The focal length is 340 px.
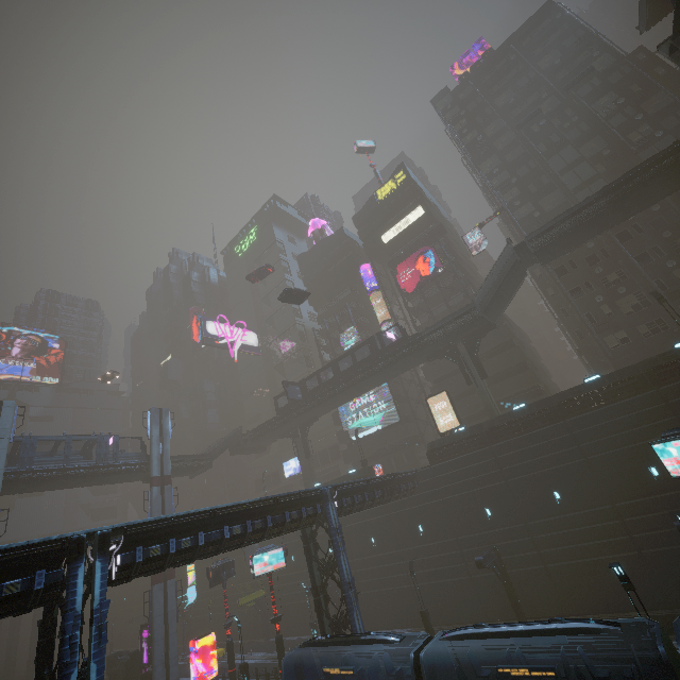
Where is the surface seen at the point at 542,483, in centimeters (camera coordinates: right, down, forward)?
(1564, 1112, 2627)

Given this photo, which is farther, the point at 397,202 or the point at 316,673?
the point at 397,202

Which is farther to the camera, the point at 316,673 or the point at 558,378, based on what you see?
the point at 558,378

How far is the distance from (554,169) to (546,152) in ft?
9.60

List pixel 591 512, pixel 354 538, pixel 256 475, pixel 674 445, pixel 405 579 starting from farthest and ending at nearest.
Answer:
pixel 256 475 → pixel 354 538 → pixel 405 579 → pixel 591 512 → pixel 674 445

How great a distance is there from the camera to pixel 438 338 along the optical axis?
115ft

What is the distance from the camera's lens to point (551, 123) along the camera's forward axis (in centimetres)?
4059

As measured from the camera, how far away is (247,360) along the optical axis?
262ft

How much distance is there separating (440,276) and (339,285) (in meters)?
19.9

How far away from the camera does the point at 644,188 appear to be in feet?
88.7

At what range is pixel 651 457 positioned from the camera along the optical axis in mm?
22703

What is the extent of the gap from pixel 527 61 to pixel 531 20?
22.0ft

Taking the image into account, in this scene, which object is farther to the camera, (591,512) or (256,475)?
(256,475)

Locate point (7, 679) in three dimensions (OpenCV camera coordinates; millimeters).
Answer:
(-56427, 57691, 57781)

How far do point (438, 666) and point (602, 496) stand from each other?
708 inches

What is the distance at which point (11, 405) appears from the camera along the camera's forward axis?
31.3m

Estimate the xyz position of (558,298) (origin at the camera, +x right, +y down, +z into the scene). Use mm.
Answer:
(24463, -4702, 38094)

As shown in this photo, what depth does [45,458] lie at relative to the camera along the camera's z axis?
3225 centimetres

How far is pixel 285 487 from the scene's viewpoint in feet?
210

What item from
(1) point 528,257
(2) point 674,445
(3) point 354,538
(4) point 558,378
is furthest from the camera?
(4) point 558,378

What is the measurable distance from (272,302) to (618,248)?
62.6 meters

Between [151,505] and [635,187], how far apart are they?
53240 mm

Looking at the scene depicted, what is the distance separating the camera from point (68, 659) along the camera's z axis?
439 inches
